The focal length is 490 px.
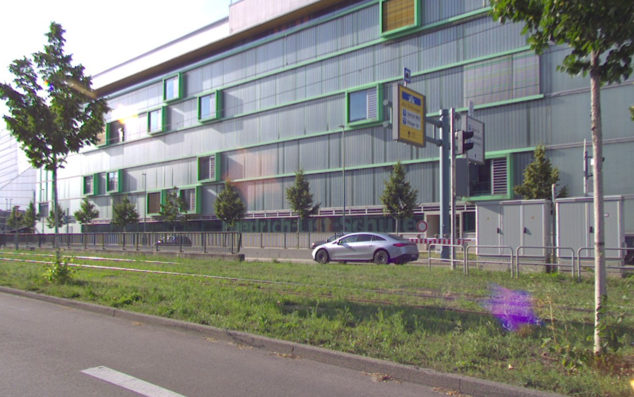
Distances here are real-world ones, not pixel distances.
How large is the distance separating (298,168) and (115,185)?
35067mm

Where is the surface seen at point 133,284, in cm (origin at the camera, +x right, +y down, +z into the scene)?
(-490, 222, 1310)

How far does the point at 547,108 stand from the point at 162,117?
48.0 meters

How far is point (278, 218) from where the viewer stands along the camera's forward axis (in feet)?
170

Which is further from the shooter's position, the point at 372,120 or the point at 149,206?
the point at 149,206

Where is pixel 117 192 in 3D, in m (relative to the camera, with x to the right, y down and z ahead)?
(-29.10, -0.89, 72.27)

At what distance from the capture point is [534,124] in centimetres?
3582

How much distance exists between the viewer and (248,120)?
55.5 m

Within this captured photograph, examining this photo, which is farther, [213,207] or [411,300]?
[213,207]

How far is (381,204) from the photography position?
144ft

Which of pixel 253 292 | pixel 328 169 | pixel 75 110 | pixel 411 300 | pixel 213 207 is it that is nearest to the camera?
pixel 411 300

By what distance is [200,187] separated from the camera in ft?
198

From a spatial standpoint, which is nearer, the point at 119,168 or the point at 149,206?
the point at 149,206

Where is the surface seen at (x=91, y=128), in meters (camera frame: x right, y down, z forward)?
(-6.01, -1.80, 13.25)

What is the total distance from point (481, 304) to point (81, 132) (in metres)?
10.6

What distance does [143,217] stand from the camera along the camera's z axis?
6872 cm

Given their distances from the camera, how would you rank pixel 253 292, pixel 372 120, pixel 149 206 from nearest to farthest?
1. pixel 253 292
2. pixel 372 120
3. pixel 149 206

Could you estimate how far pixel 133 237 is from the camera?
2840cm

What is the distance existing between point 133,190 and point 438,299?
2635 inches

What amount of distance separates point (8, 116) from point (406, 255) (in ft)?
48.6

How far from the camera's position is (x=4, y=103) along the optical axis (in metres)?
12.4

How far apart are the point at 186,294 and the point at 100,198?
2864 inches

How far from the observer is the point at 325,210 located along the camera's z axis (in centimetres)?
4787
